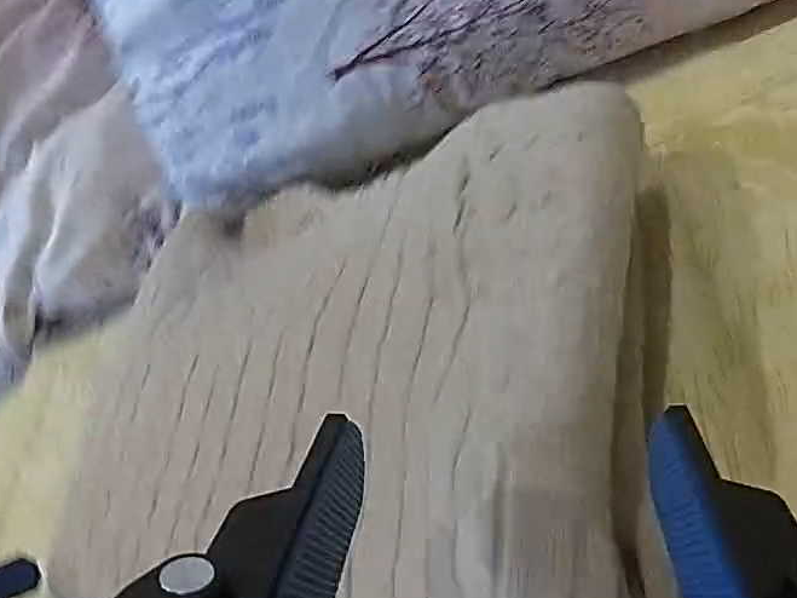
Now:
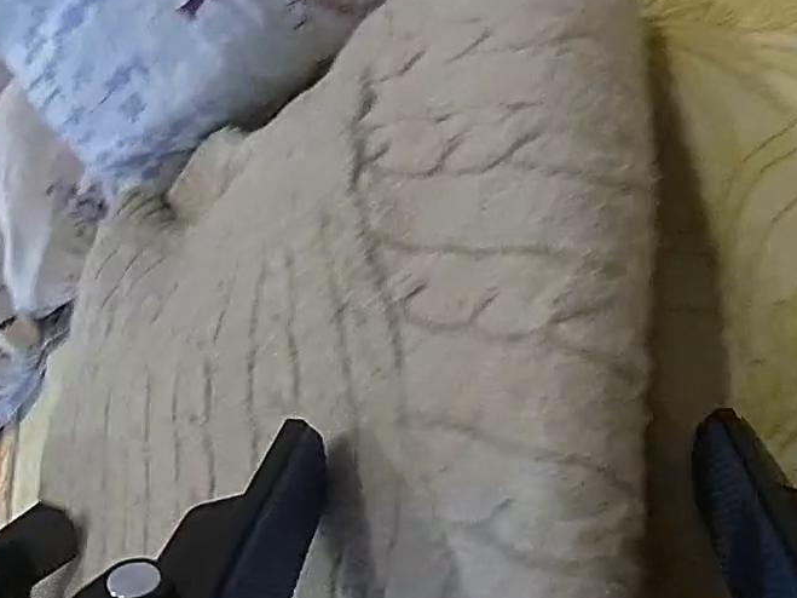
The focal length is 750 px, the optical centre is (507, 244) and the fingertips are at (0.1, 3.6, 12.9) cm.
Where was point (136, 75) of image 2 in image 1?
[264, 112]
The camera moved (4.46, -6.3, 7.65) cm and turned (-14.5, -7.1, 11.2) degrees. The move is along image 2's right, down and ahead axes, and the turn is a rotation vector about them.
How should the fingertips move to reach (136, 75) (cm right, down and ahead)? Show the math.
In image 1: (264, 112)
Lens distortion: too large to triangulate
Depth by eye ≈ 24.2 cm
Right of the camera ≈ -13.4 cm
Down from the camera ≈ -6.1 cm
From the fingertips = (right, down, depth) − fingertips = (-13.4, -6.1, 24.2) − (0.1, 3.6, 12.9) = (-13.5, -9.7, 11.3) cm
Between the fingers? no
